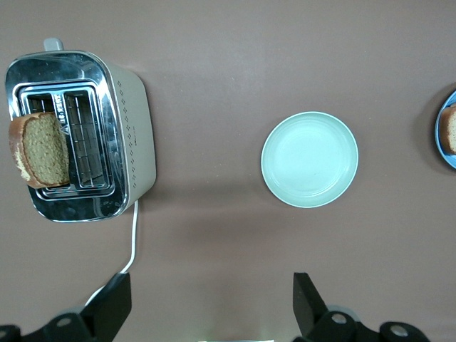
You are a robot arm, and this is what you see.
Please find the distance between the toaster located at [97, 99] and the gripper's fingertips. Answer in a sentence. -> Distance is 33 cm.
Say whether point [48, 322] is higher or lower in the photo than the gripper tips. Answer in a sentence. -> In the photo, point [48, 322] appears lower than the gripper tips.
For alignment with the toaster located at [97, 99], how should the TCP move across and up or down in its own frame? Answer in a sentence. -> It's 18 cm left and 15 cm up.
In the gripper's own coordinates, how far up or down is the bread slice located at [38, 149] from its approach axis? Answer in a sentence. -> Move 8 cm up.
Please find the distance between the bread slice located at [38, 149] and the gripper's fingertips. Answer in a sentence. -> Distance is 34 cm.
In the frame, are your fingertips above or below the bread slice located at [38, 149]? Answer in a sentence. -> The fingertips appear below the bread slice located at [38, 149] in the frame.
